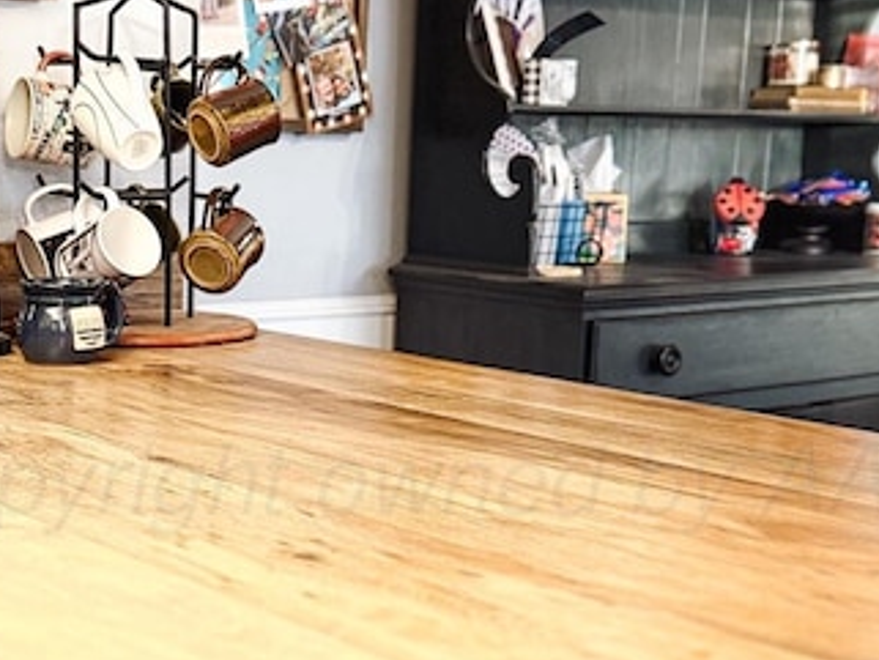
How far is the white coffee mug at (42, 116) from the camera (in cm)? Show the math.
Endpoints: (55, 52), (55, 165)
True size ≈ 13.8 cm
Size in pixels = 165 - 52 = 113 px
Focal length ≈ 1680 px
Depth = focal length * true size / size in pixels = 1680 * 13.8 / 113 = 205.2 cm
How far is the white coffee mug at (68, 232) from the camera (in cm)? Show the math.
Endpoints: (60, 183), (60, 282)
True size ≈ 11.8 cm
Size in pixels = 282 - 183 = 99 px
Depth = focal length * true size / size in pixels = 1680 * 11.8 / 99 = 200.2 cm
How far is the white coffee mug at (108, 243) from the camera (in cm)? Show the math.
Endpoints: (54, 252), (162, 252)
True size ≈ 12.6 cm
Size in pixels = 162 - 54 = 108 px
Depth = focal length * true size / size in pixels = 1680 * 12.6 / 108 = 196.0 cm
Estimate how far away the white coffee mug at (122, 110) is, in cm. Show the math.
Endpoints: (98, 60), (132, 176)
True size ≈ 14.3 cm
Size in pixels = sqrt((132 - 98)^2 + (176 - 60)^2) = 121 px
Depth = focal length * true size / size in pixels = 1680 * 14.3 / 121 = 198.5 cm
